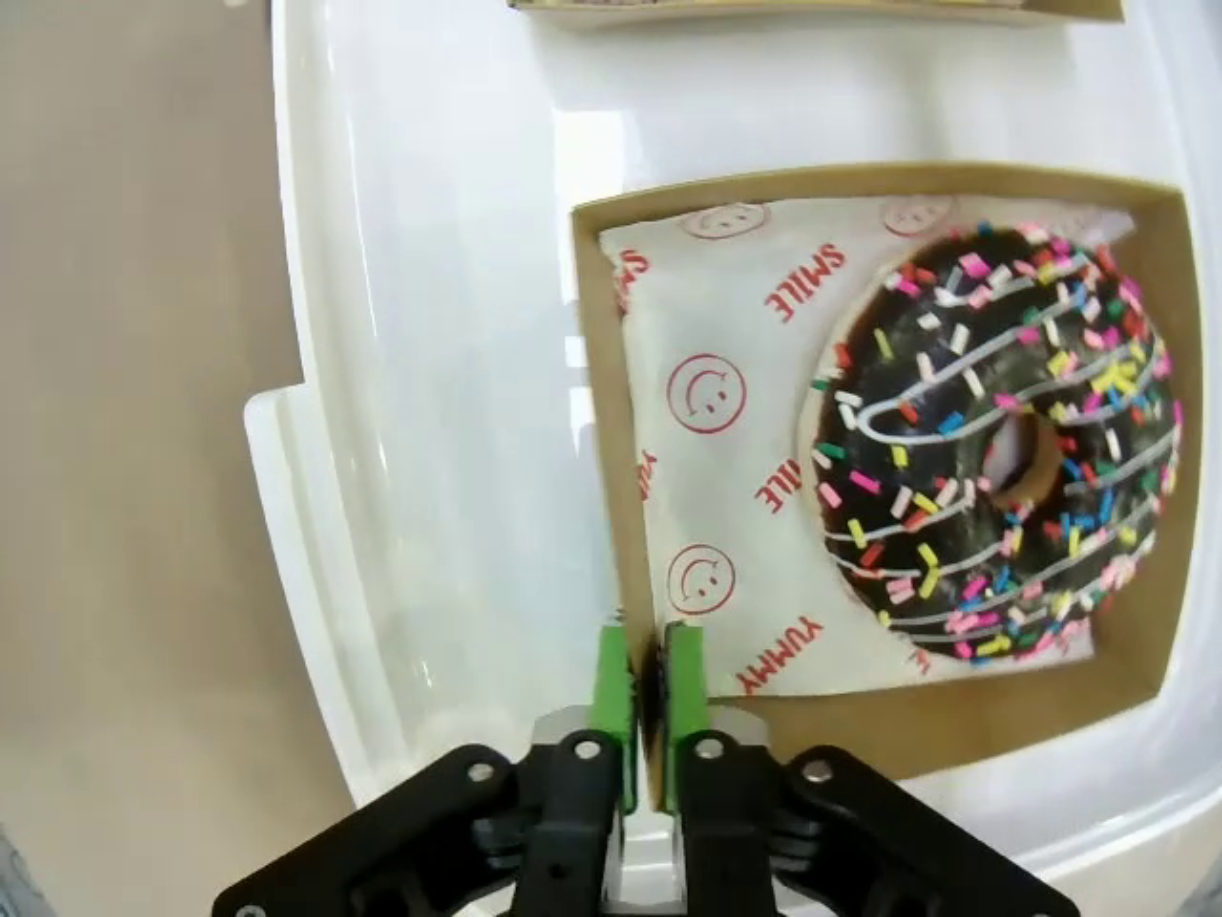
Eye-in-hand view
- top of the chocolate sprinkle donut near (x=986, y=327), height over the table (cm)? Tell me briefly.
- Its top is 4.5 cm up.
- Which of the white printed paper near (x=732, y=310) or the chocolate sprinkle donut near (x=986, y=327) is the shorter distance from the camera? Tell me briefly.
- It's the chocolate sprinkle donut.
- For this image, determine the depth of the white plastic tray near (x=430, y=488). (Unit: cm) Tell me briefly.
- Roughly 15.4 cm.
